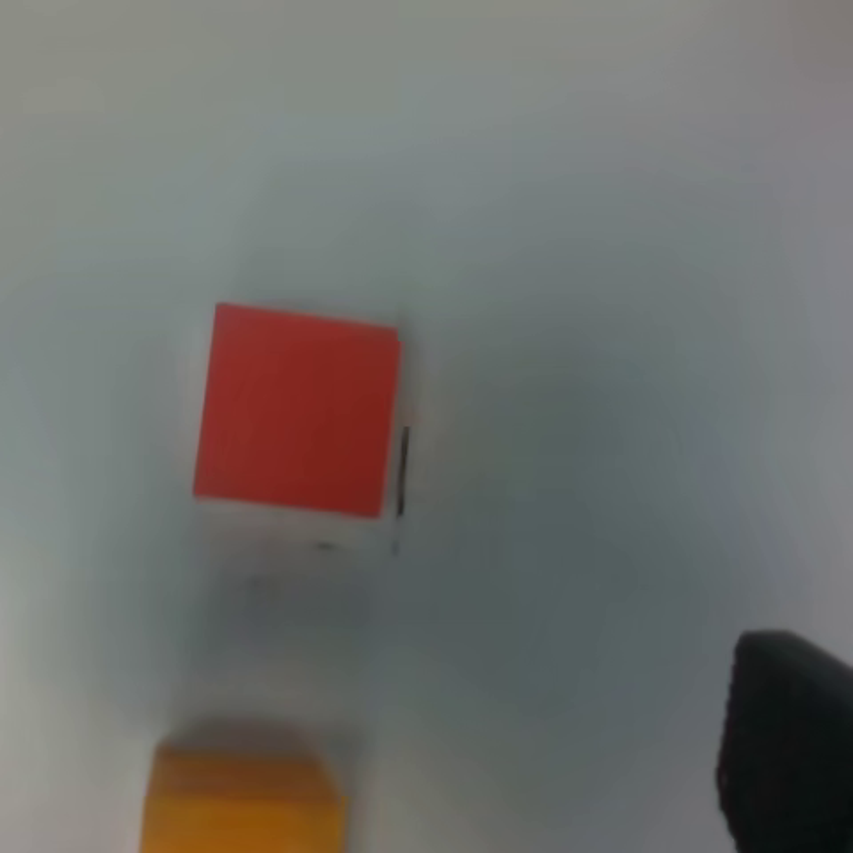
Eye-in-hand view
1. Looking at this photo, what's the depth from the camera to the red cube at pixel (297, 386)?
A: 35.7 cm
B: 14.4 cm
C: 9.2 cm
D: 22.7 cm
D
